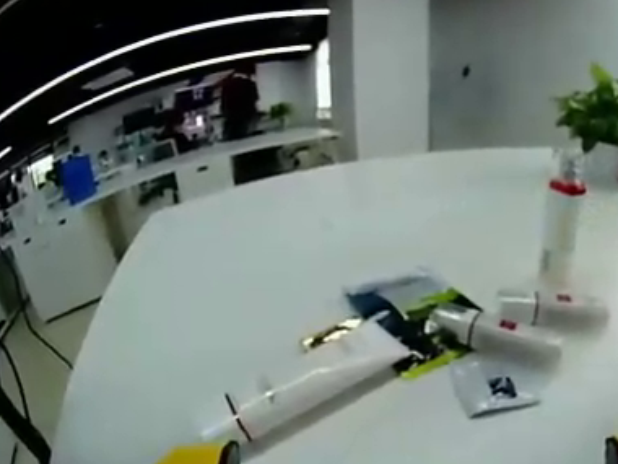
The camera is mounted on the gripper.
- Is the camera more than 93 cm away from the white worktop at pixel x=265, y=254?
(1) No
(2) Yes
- (1) No
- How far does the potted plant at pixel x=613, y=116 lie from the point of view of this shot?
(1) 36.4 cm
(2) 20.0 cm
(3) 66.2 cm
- (3) 66.2 cm
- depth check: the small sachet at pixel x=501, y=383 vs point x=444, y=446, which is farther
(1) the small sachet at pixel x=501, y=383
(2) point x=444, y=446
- (1) the small sachet at pixel x=501, y=383
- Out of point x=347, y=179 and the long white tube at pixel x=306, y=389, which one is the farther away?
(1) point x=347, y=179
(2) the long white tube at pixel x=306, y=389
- (1) point x=347, y=179
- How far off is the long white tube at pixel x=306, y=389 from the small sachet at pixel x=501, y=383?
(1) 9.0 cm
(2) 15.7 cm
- (2) 15.7 cm
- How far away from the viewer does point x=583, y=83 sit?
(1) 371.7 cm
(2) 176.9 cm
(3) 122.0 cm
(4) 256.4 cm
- (2) 176.9 cm
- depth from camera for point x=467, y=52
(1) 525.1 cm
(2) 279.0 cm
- (2) 279.0 cm
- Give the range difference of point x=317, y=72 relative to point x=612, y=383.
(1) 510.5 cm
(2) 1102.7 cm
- (1) 510.5 cm
